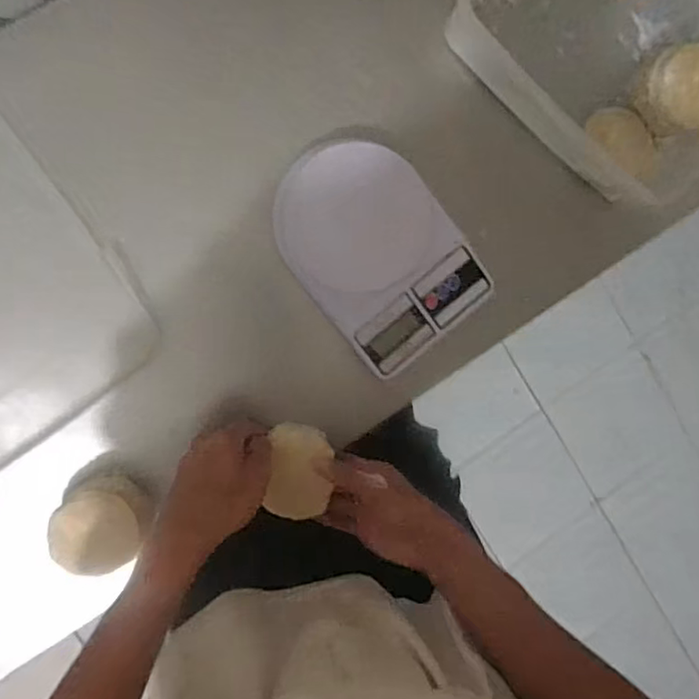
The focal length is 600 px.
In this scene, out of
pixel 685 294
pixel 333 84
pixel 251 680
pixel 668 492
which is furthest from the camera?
pixel 668 492

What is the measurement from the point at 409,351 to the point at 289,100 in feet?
0.926

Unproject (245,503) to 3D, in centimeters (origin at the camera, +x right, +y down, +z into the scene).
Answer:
(-7.9, 11.4, 45.8)

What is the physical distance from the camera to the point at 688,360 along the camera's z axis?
63.12 inches

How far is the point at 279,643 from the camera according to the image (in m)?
0.494

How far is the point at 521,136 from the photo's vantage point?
609 millimetres

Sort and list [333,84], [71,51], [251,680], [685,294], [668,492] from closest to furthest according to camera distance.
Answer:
[251,680] → [71,51] → [333,84] → [685,294] → [668,492]

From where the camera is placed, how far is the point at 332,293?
1.869 feet

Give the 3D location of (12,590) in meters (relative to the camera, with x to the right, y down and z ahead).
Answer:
(-0.332, 0.234, 0.596)

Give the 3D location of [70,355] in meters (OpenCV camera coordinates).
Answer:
(-0.262, 0.004, 0.558)

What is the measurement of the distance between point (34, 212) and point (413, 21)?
1.321 ft

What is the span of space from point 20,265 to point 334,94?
13.64 inches

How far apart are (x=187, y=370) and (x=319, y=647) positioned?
11.15 inches

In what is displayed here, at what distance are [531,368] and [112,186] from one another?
1449mm

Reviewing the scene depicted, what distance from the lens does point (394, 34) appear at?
0.583 metres

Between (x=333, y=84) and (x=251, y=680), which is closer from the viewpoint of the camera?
(x=251, y=680)

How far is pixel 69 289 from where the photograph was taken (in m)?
0.549

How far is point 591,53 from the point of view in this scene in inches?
23.78

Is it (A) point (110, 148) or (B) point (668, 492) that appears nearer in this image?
(A) point (110, 148)

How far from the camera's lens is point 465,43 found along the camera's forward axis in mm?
579

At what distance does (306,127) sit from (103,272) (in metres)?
0.251

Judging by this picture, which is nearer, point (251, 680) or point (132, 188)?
point (251, 680)

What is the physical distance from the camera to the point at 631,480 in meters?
1.716
